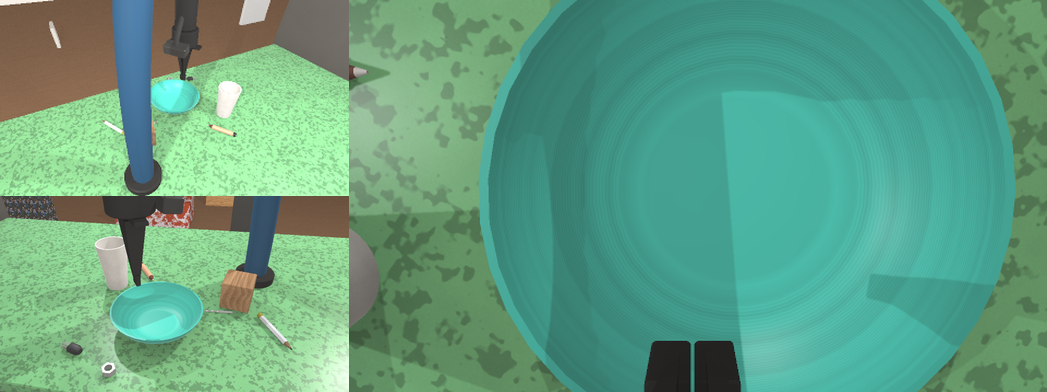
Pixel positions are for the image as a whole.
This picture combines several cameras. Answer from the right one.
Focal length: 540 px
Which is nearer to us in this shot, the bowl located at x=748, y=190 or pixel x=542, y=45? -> Pixel x=542, y=45.
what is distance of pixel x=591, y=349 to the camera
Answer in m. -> 0.191 m.
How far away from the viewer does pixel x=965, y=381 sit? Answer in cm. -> 22.3 cm.
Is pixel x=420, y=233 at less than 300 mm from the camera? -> Yes.
